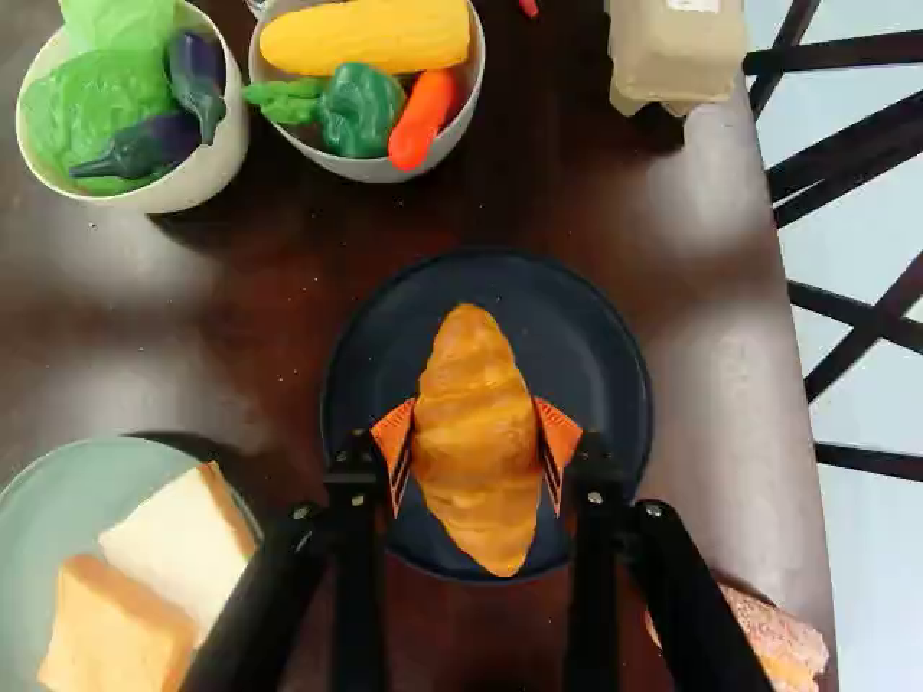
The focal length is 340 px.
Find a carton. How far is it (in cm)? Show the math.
Pixel: (677, 59)
Edge pixels: (610, 59), (743, 59)
Apparent size = 743 - 610 = 133 px
Actual size: about 9.5 cm
Depth = focal length * actual size / apparent size = 340 * 9.5 / 133 = 24.3 cm
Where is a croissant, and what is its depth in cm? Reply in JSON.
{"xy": [476, 434], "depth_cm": 15.3}
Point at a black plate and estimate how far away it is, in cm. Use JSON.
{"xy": [577, 346], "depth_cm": 28.3}
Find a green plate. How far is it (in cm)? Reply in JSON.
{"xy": [87, 483], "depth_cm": 26.3}
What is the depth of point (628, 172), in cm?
30.1
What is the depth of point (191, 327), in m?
0.28
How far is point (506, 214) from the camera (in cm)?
29.6
